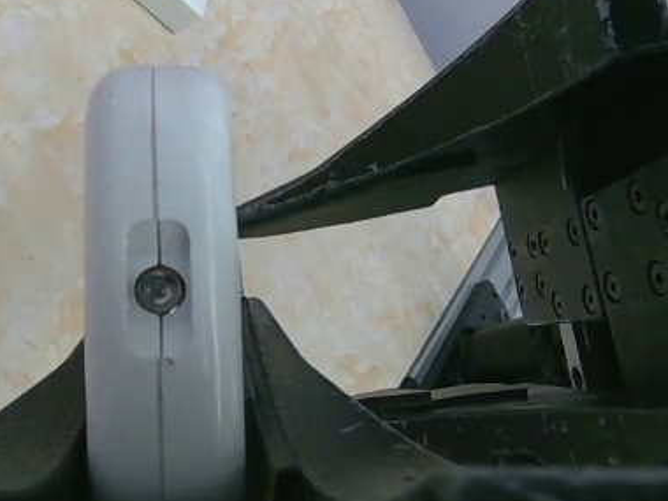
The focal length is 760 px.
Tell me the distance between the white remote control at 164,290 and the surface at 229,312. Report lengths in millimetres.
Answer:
7mm
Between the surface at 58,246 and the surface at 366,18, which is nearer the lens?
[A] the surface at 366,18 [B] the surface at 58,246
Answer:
[B]
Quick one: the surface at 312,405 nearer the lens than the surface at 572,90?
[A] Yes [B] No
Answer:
[A]
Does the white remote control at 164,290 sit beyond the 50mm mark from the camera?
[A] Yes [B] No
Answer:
[A]
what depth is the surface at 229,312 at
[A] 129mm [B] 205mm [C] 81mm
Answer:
[C]
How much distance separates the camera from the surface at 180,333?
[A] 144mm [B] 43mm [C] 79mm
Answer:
[C]
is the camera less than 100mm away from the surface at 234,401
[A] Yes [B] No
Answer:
[A]
